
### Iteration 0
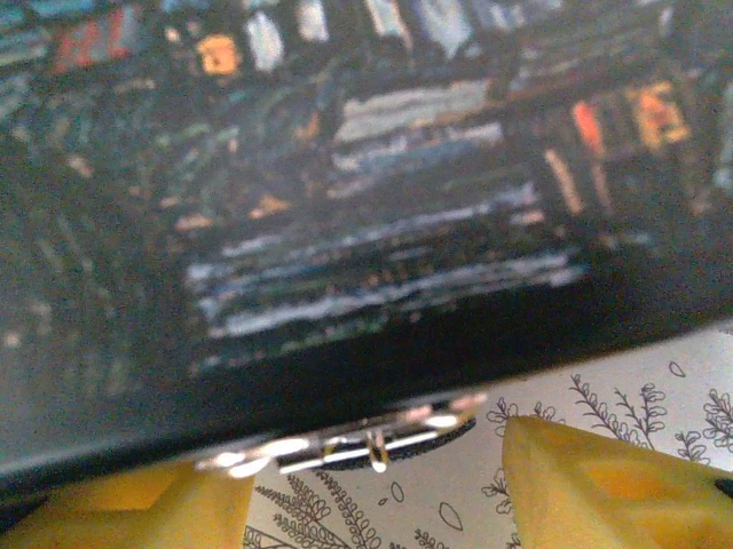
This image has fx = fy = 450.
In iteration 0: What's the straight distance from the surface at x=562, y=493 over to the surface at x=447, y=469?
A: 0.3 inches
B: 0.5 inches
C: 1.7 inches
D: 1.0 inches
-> C

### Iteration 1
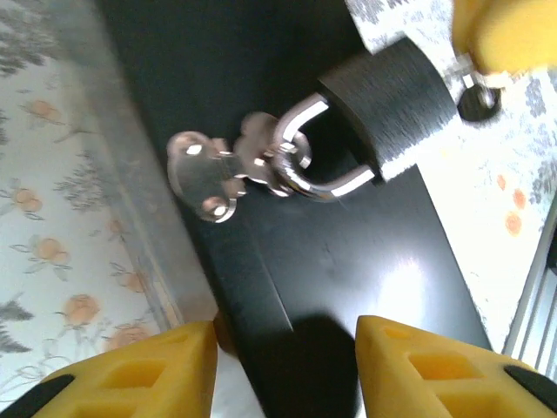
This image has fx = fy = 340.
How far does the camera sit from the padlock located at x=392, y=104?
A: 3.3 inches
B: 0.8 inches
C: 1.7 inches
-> A
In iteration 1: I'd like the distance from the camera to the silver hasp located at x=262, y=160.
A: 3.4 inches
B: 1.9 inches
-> A
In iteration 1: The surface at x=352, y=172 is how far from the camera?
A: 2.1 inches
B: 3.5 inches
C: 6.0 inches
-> B

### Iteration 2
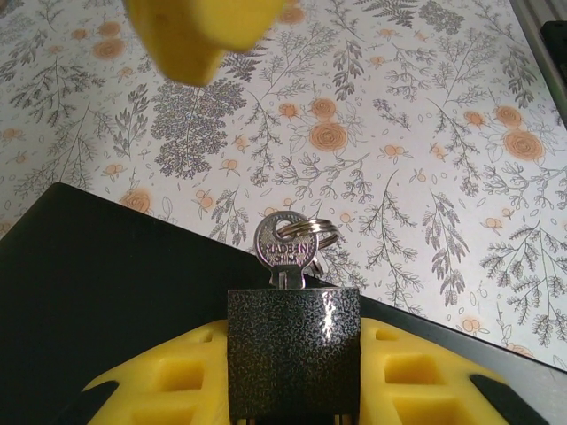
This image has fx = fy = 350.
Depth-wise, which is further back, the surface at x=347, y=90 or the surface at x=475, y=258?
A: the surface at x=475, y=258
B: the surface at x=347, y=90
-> B

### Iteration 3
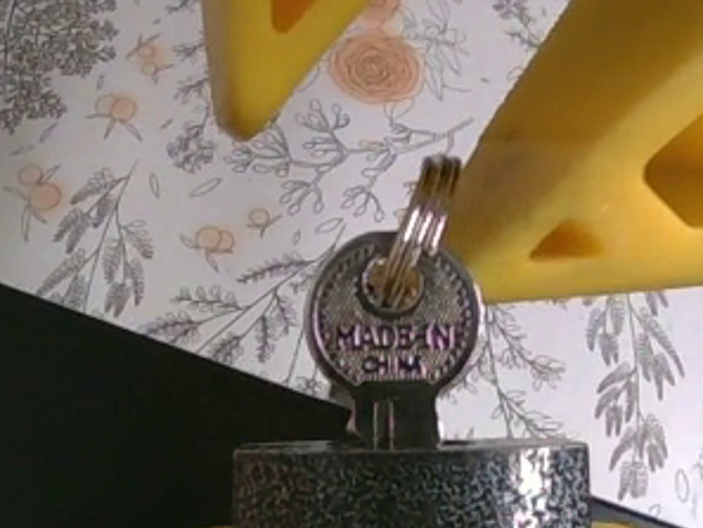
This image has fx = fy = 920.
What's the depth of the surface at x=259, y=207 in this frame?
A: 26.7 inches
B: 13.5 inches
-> B
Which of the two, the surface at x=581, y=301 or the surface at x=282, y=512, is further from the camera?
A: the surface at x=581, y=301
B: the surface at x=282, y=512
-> A
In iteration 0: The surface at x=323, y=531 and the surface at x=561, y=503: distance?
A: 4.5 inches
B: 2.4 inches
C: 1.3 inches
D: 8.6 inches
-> B
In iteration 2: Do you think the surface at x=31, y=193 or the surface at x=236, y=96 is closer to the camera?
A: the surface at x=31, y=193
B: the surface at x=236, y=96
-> A
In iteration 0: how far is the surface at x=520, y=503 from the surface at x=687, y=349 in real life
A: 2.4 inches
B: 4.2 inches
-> A
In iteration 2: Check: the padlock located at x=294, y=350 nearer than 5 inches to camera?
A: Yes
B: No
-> A
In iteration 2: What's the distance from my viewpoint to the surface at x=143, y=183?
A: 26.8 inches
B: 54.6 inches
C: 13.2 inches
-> C
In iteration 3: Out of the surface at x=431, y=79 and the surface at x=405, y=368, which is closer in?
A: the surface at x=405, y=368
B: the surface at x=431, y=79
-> A
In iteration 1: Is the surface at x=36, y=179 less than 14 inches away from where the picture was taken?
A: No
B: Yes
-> B
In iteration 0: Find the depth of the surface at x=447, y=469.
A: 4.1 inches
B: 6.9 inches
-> A
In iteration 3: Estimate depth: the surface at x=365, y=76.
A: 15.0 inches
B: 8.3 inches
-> A
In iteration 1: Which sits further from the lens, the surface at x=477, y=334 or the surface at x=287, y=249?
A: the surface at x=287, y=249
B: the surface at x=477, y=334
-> B
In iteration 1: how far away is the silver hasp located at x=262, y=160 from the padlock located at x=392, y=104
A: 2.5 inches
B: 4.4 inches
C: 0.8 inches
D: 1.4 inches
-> D
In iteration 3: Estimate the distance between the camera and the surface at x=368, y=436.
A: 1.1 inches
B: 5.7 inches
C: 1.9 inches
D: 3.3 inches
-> D
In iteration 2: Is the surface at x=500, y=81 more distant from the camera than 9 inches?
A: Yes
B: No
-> A
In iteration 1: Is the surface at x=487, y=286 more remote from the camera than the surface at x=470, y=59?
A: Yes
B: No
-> A
